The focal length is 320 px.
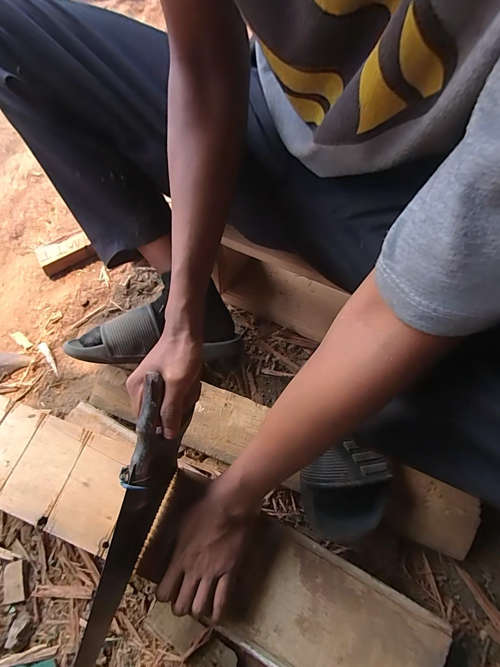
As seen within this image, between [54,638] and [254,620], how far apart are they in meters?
0.266

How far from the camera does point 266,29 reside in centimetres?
24.4

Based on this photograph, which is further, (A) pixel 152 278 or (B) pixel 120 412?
(A) pixel 152 278

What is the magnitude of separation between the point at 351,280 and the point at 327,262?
0.146ft

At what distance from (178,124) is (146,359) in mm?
212

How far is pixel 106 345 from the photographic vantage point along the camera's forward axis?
42.6 centimetres

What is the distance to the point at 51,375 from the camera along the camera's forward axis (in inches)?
20.82

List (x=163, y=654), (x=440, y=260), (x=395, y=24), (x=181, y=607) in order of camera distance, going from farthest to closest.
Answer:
(x=163, y=654) → (x=181, y=607) → (x=395, y=24) → (x=440, y=260)

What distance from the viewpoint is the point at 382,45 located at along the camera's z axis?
0.606 ft

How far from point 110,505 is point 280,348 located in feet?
1.170

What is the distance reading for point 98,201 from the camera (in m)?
0.451

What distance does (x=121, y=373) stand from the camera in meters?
0.473

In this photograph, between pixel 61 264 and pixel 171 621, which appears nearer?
pixel 171 621

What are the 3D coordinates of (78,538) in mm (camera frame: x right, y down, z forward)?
(-204, 245, 323)

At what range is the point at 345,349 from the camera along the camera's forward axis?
20.4cm

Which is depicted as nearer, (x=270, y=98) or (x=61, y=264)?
(x=270, y=98)

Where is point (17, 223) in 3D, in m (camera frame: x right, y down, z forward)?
(-0.528, -0.235, 0.732)

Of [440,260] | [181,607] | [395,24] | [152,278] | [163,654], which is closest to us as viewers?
[440,260]

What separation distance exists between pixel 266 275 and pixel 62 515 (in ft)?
1.636

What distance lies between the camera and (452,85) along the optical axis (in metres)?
0.175

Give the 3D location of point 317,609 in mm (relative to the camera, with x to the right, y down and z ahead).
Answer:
(76, 312, 311)

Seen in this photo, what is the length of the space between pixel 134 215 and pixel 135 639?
556 millimetres

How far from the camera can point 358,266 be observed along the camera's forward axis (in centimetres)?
29.2
